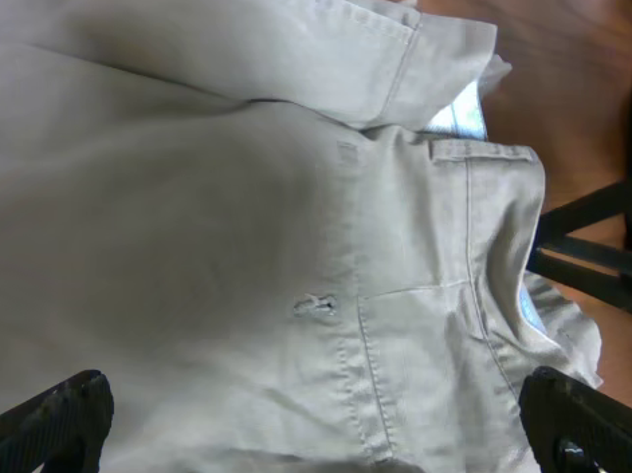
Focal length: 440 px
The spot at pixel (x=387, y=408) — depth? Depth: 7.9 inches.
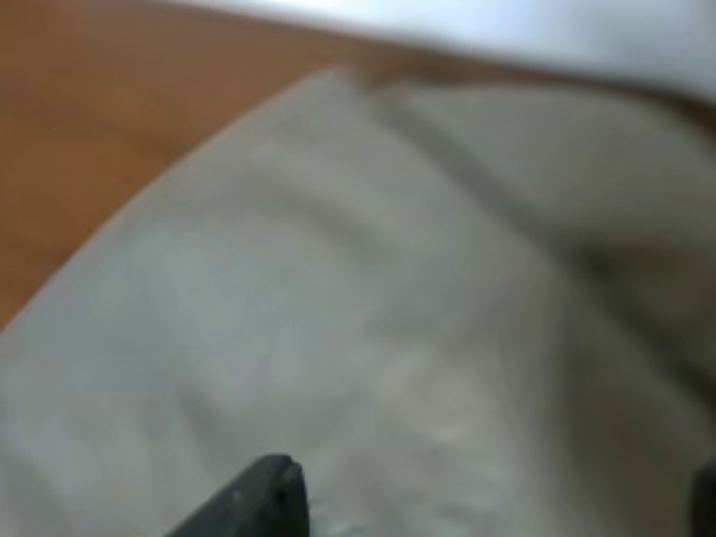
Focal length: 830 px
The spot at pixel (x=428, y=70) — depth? Depth: 13.9 inches.
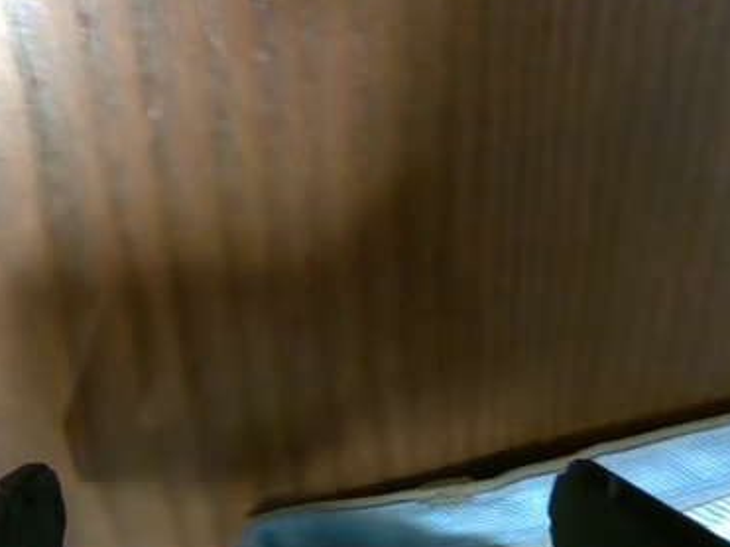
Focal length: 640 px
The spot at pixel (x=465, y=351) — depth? Depth: 4.3 inches.
